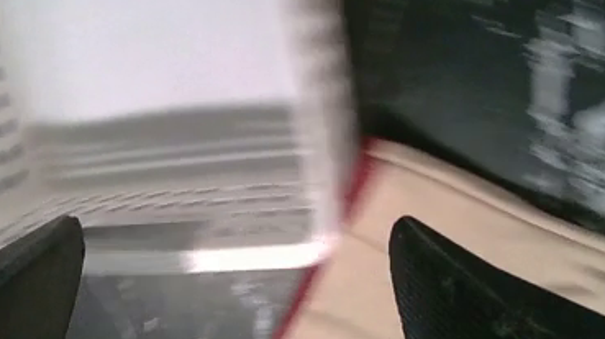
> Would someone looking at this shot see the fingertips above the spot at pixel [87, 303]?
Yes
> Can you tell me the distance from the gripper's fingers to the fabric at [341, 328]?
About 209 mm
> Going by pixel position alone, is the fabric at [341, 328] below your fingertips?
Yes
